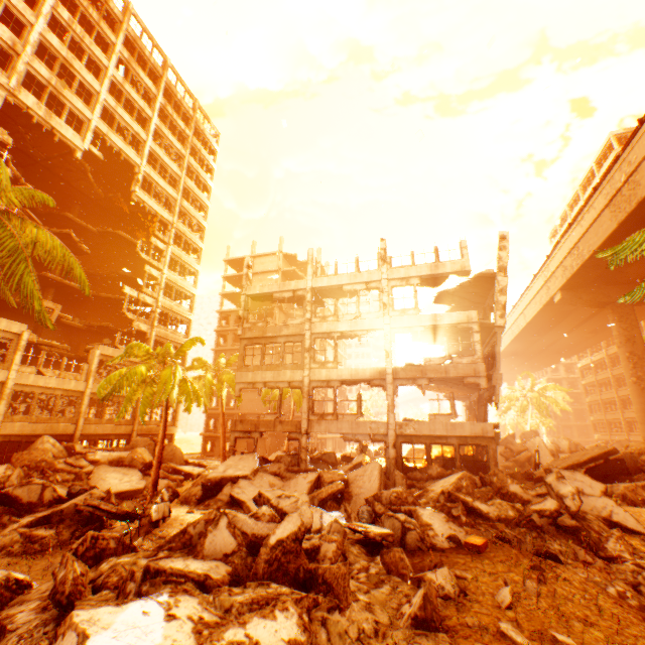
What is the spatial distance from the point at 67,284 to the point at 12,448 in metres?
13.9

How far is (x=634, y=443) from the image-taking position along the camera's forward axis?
16.3 metres

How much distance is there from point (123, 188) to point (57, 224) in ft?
23.9

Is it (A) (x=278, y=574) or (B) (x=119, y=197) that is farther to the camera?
(B) (x=119, y=197)

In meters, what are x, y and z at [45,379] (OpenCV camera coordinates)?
(-18.51, 3.81, 21.58)

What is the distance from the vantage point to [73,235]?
2659cm

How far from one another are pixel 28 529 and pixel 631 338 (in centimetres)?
3935

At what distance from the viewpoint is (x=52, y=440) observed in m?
20.2

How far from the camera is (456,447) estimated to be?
1645 centimetres

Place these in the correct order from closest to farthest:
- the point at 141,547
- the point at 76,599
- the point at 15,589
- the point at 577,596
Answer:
the point at 76,599
the point at 15,589
the point at 577,596
the point at 141,547

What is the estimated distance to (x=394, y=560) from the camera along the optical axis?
679cm

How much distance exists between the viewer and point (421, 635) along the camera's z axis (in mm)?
4879

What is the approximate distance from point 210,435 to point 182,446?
14681mm

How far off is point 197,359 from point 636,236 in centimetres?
3006

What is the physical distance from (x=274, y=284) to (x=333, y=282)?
168 inches

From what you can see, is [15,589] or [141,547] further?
[141,547]

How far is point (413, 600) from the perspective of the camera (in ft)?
17.4

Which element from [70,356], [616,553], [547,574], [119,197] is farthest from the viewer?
[119,197]

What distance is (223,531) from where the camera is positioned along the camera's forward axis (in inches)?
265

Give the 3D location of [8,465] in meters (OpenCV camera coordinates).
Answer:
(-16.58, 7.53, 17.03)

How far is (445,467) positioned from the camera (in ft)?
56.6

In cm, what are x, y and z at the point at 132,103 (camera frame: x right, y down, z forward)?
(-1798, -2075, 3053)

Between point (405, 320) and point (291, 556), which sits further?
point (405, 320)
